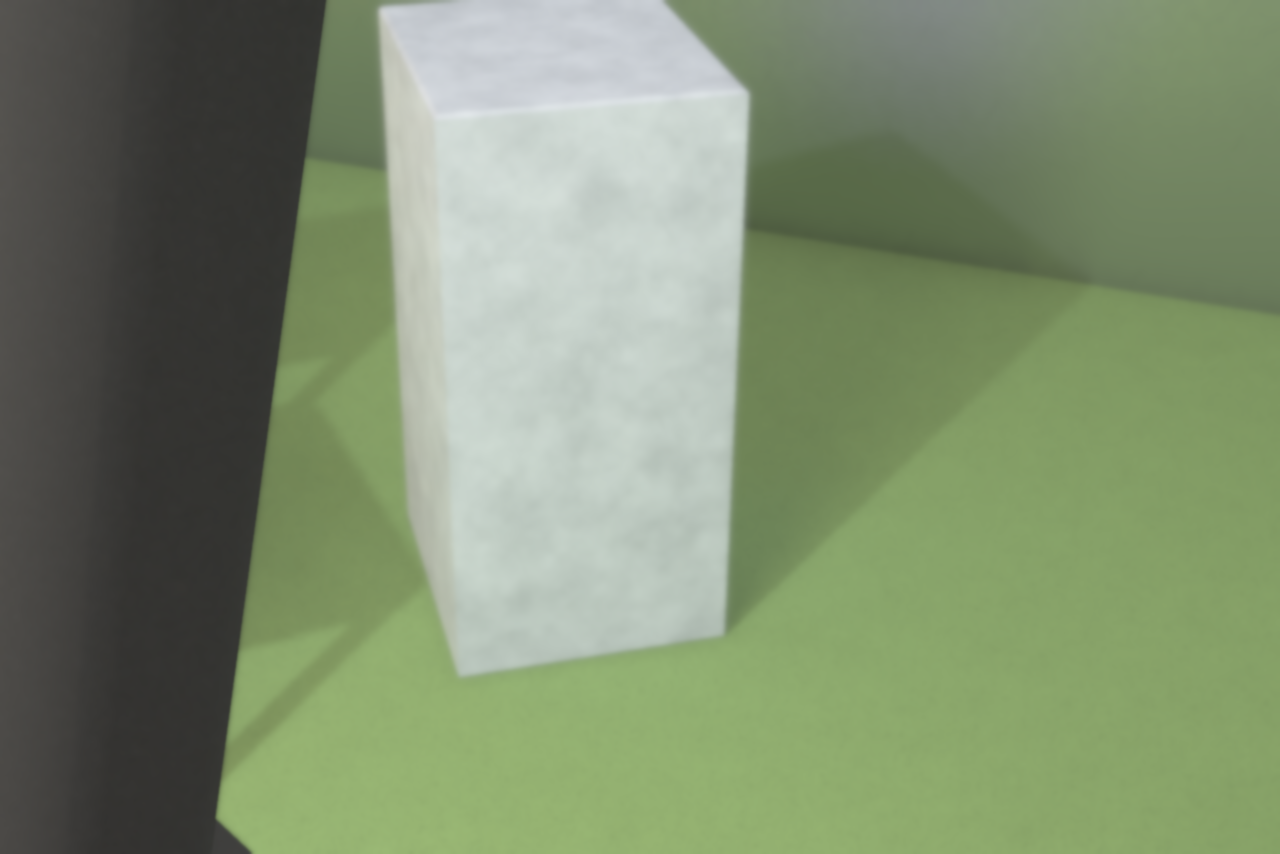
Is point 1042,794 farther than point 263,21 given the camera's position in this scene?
Yes

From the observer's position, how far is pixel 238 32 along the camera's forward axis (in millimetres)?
255

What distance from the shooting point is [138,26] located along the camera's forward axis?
0.247 meters

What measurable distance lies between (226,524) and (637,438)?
1.686 metres

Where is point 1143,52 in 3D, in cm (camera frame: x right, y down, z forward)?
(76.1, -56.6, 279.2)

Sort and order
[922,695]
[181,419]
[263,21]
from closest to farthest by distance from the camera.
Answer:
1. [263,21]
2. [181,419]
3. [922,695]

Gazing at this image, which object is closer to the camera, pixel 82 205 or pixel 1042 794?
pixel 82 205

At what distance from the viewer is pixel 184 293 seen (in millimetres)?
273

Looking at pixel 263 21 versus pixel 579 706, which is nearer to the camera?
pixel 263 21

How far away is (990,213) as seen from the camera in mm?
3000

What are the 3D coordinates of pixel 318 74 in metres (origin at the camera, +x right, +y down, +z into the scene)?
(-0.578, -0.634, 3.321)

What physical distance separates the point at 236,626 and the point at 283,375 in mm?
2410

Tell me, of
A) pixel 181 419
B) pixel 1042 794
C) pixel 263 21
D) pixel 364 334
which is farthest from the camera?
pixel 364 334

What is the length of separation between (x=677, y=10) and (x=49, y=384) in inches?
111.52

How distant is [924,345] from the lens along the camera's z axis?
9.210 ft

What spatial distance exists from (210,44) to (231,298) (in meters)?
0.043

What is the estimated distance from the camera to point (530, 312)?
6.170 ft

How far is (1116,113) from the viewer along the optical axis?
2.850 meters

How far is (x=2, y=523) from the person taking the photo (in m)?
0.289

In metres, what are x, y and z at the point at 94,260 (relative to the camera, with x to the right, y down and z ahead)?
(-0.078, -0.024, 0.264)

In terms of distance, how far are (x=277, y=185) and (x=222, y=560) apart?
7.0 centimetres

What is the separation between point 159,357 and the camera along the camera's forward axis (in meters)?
0.277

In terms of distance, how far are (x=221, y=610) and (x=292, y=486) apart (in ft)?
7.062
